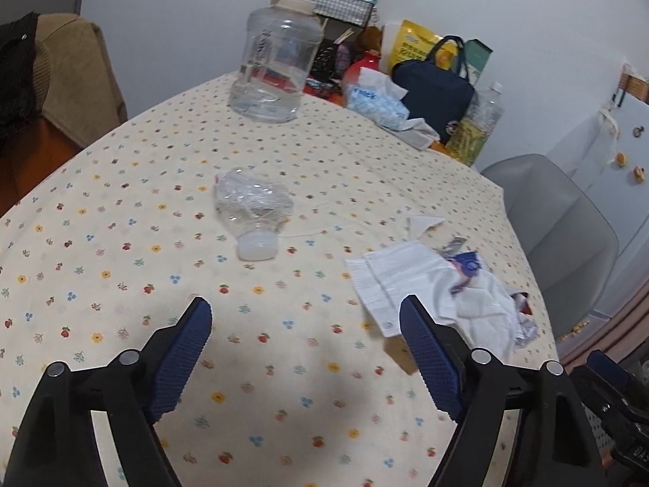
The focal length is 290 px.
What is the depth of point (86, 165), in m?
0.234
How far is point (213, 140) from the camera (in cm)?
34.2
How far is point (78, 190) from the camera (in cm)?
21.0
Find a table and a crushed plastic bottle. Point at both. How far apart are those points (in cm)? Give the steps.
Table: pixel (73, 262), depth ~ 16.5 cm
Crushed plastic bottle: pixel (252, 209), depth ~ 25.1 cm
Offset across the image ~ 13.8 cm
Depth offset = 25.1 - 16.5 = 8.6 cm
Straight-line distance = sqrt(offset across the image**2 + depth offset**2) = sqrt(13.8**2 + 8.6**2) = 16.3 cm
